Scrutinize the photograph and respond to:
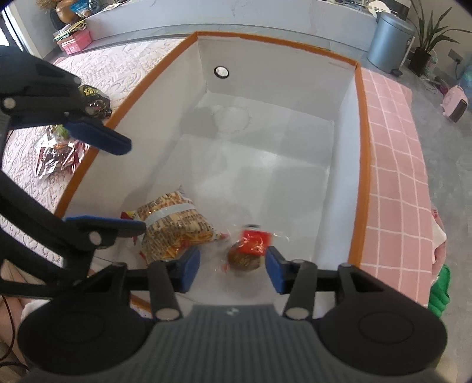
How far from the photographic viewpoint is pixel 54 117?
107mm

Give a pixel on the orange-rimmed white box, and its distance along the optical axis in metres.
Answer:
[361,165], 0.171 metres

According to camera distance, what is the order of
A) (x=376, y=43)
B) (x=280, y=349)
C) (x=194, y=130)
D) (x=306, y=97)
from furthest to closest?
(x=376, y=43), (x=194, y=130), (x=306, y=97), (x=280, y=349)

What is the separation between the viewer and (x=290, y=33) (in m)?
1.20

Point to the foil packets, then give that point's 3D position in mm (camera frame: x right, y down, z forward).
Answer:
(56, 153), at (-330, -85, 311)

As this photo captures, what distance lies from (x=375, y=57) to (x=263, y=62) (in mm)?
1377

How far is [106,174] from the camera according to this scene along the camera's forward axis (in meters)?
0.20

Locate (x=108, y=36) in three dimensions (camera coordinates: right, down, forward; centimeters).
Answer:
(-121.9, -159.0, 147.5)

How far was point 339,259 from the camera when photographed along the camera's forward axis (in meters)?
0.16

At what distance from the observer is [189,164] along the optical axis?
302 millimetres

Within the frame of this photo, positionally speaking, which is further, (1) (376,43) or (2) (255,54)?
(1) (376,43)

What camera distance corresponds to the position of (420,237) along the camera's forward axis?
9.62 inches

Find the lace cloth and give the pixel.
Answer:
(118,71)

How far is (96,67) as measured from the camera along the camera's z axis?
456 mm

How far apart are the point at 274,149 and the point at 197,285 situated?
0.671 ft

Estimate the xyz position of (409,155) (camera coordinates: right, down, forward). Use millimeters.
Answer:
(318, -79, 302)

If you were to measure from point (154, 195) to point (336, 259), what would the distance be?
0.23 meters

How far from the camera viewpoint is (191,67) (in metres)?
0.28

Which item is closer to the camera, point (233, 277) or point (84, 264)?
point (84, 264)

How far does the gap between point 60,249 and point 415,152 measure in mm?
499
